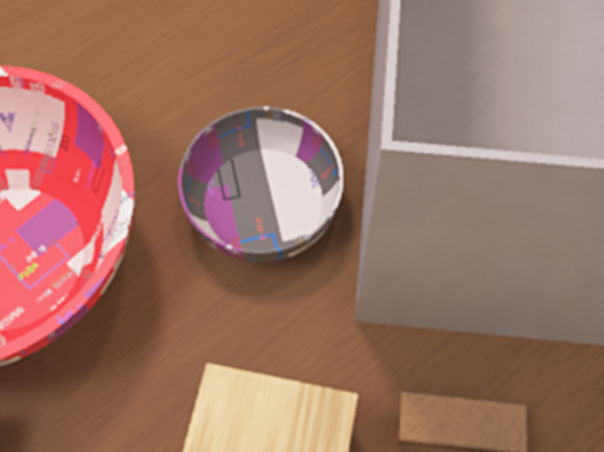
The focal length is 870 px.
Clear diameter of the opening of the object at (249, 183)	7.6 cm
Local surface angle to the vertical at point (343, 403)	90 degrees
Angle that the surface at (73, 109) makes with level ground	77 degrees
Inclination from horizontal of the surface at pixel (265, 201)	0 degrees
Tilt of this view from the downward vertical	24 degrees
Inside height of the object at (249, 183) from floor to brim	2.7 cm
